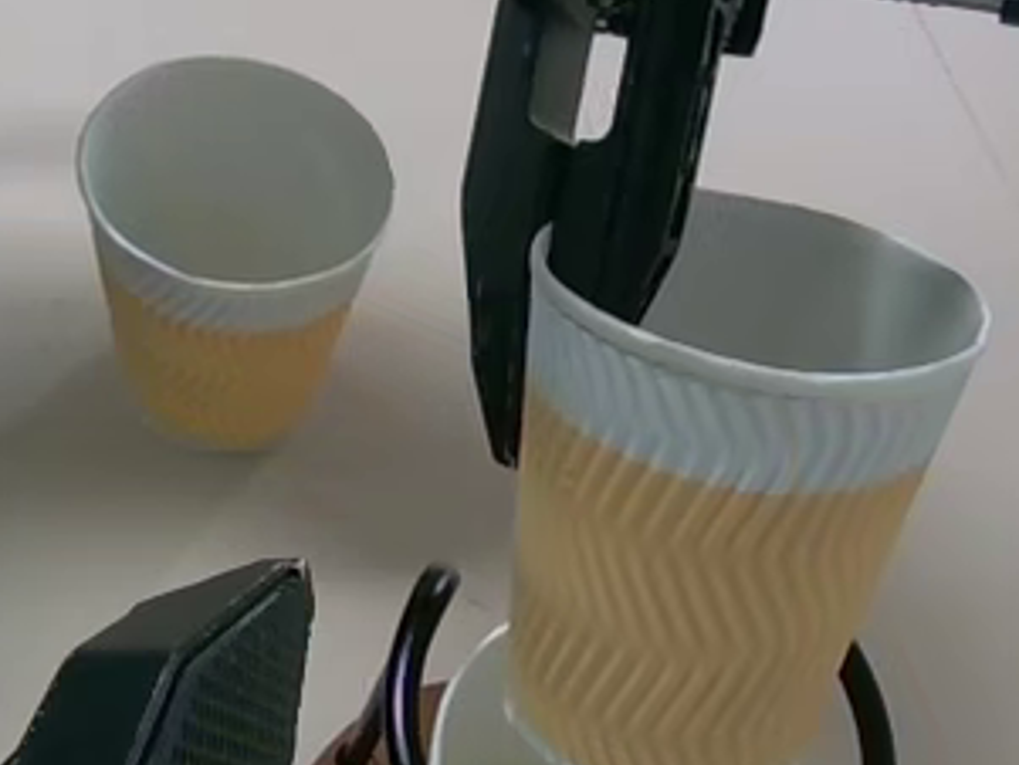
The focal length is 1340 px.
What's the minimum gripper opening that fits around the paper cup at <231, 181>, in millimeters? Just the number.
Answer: 66
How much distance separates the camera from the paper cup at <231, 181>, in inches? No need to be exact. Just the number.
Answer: 14
